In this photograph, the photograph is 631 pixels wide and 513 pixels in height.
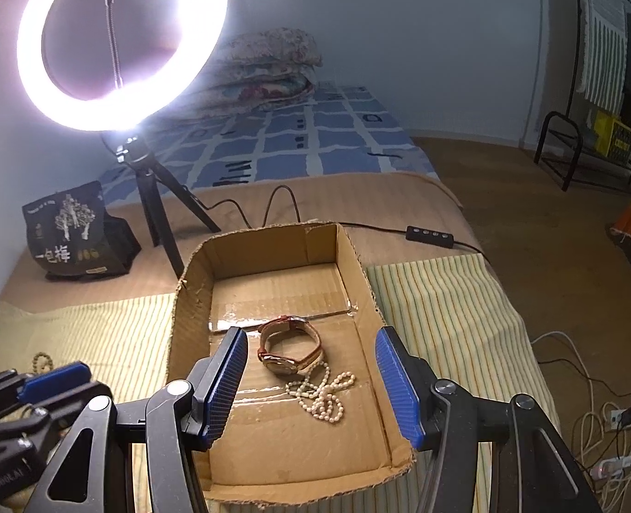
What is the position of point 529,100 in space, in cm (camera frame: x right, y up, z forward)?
(137.5, 100.5, 122.9)

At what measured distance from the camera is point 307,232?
0.318 m

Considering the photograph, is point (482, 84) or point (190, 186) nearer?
point (190, 186)

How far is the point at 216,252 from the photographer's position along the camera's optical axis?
31.5 centimetres

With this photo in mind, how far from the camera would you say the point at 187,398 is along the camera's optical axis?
0.233 ft

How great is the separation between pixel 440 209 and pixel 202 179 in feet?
1.628

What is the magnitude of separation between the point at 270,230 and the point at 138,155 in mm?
188

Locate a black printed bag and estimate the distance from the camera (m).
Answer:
(74, 233), 0.325 m

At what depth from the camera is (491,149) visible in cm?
141.7

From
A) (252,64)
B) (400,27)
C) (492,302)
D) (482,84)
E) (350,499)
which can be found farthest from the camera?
(482,84)

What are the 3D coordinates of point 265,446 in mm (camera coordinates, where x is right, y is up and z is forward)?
(-41, -160, 198)

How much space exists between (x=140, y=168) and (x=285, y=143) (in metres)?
0.476

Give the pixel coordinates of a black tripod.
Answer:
(150, 201)

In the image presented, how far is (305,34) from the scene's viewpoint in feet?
2.677

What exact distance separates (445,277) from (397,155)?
388 mm

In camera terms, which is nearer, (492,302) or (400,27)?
(492,302)

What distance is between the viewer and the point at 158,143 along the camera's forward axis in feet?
2.755

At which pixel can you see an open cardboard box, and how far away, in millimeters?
[188,316], 256 millimeters

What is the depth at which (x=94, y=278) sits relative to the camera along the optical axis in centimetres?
36.5

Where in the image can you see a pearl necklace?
(322, 395)

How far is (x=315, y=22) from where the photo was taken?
1056 millimetres

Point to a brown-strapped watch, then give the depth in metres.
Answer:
[292, 345], 0.272 metres
